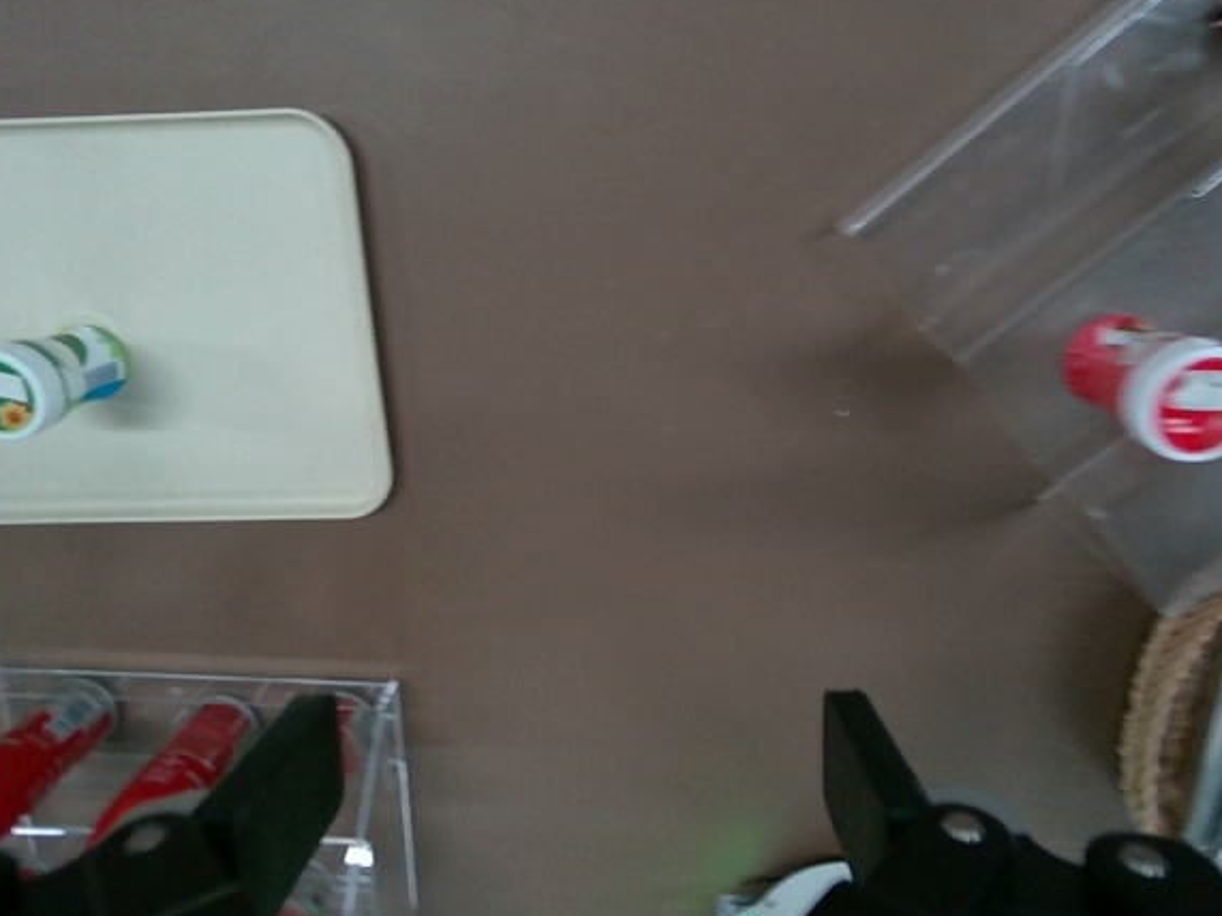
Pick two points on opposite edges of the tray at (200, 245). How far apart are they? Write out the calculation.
Physical size ≈ 27.4 cm
Edges: (161, 113), (168, 520)
Size in pixels = √((168 − 161)² + (520 − 113)²) = 407 px
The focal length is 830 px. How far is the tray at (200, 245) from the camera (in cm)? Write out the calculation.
Depth = focal length × physical size ÷ size in pixels = 830 × 27.4 ÷ 407 = 55.9 cm
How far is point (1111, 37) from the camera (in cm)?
47.1
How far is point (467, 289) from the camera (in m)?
0.53
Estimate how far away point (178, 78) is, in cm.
49.3
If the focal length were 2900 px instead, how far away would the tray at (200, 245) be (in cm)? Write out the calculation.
Depth = focal length × physical size ÷ size in pixels = 2900 × 27.4 ÷ 407 = 195.2 cm
